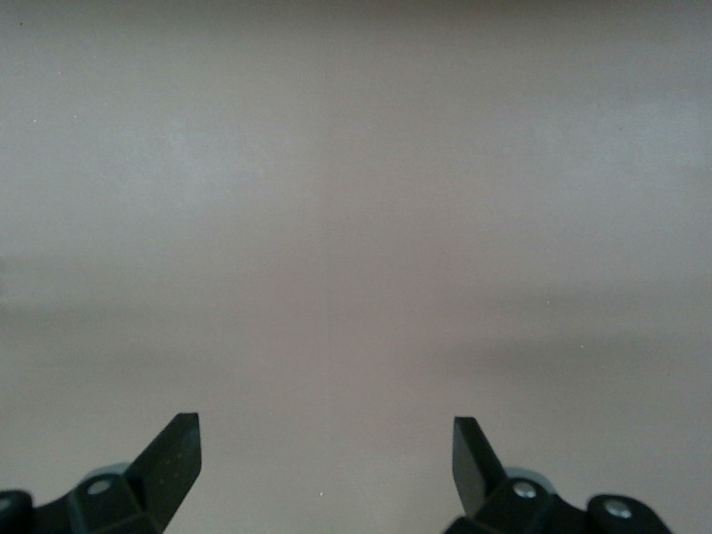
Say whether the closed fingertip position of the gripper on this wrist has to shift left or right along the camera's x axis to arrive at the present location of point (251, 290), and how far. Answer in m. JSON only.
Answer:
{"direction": "left", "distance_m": 0.136}

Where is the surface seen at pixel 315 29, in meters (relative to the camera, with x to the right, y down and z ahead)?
(-0.055, -0.303, 0.542)

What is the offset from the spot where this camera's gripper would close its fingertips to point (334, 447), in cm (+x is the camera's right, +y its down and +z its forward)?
(-2.5, 20.0, 45.8)

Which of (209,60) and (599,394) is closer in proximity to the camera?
(209,60)

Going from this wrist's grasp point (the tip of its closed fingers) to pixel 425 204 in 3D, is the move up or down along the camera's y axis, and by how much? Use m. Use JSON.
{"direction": "up", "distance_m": 0.145}

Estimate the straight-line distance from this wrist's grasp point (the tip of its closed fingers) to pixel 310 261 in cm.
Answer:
42.9

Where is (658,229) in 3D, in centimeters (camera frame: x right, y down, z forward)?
(39.5, -5.2, 56.3)

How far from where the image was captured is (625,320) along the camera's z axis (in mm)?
582

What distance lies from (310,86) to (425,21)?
0.165 metres

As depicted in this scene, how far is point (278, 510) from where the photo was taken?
0.639 m

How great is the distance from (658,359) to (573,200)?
0.830 feet

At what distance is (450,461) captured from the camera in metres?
0.619

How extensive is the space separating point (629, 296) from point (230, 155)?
566mm

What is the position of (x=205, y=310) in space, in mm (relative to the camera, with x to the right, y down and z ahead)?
(-214, 59, 599)

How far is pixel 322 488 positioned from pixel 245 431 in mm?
142

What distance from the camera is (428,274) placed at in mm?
581

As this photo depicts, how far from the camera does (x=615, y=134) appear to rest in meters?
0.548

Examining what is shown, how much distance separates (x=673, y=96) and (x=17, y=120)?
855mm

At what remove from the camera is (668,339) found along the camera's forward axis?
0.583m

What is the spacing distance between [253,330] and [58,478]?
0.384 meters

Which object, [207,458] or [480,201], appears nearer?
[480,201]

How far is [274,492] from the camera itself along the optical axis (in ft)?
2.084

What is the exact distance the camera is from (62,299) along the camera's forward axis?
0.603 metres

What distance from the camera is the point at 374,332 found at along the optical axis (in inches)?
23.43

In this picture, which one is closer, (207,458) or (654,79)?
(654,79)
